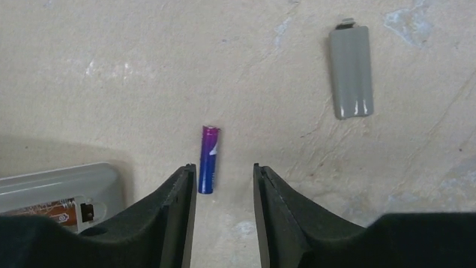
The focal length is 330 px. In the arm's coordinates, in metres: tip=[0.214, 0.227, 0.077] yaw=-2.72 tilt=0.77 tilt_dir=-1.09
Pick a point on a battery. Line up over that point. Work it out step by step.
Battery: pixel (211, 131)
Going straight down, the gripper lands at: (232, 146)
Gap right in the picture ≈ -0.013 m
Gap up in the picture ≈ 0.010 m
Picture right, in the arm's axes = (cos(yaw), sin(yaw)) = (cos(-2.72), sin(-2.72)) = (-0.912, -0.409)
Picture up, in the arm's axes = (-sin(yaw), cos(yaw)) = (0.409, -0.912)
Move = gap right × picture right + gap up × picture up = -0.013 × (-0.912, -0.409) + 0.010 × (0.409, -0.912) = (0.016, -0.004) m
Goal = tip + move = (0.214, 0.227) + (0.016, -0.004) = (0.230, 0.223) m
Distance to move = √(0.016² + (-0.004)²) = 0.016 m
Lined up already (within 0.02 m)? 0.016 < 0.02, so yes
